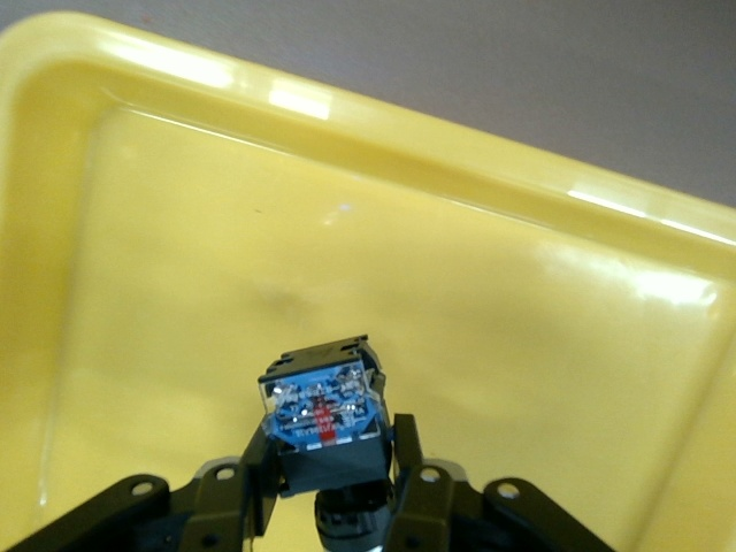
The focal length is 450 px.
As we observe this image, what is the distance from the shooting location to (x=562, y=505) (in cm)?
21.2

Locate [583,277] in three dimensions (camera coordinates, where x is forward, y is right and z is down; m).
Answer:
(0.190, 0.091, 0.000)

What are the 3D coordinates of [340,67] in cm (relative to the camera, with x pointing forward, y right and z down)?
(17.2, -1.2, -8.2)

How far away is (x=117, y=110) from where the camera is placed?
169 mm

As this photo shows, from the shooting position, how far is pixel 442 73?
0.17 m

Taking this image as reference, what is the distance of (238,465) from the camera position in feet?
0.40

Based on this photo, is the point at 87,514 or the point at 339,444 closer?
the point at 87,514

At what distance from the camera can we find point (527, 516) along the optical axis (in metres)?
0.10

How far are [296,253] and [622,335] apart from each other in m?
0.15

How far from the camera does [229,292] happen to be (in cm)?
18.6

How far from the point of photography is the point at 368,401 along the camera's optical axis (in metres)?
0.14

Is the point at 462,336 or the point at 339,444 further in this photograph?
the point at 462,336

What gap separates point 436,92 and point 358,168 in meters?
0.04

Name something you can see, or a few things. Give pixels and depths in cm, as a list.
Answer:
- tray floor [207,265]: 18.3 cm

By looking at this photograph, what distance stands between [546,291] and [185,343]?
156mm

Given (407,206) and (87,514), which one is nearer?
(87,514)

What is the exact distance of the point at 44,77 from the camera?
0.475ft

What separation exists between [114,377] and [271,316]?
0.07 meters
